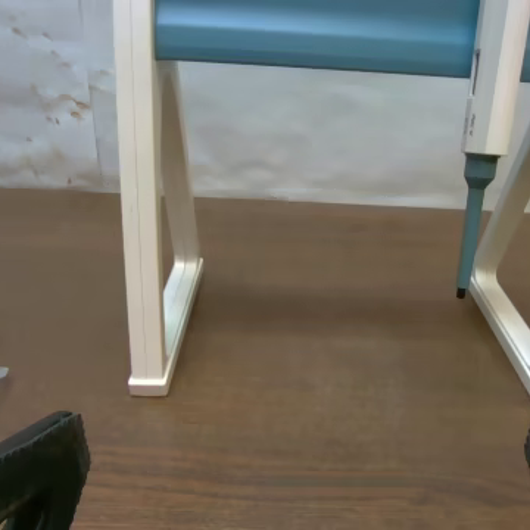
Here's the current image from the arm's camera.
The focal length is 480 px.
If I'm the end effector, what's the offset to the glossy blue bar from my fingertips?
right: 2.8 centimeters, up: 6.0 centimeters, forward: 23.5 centimeters
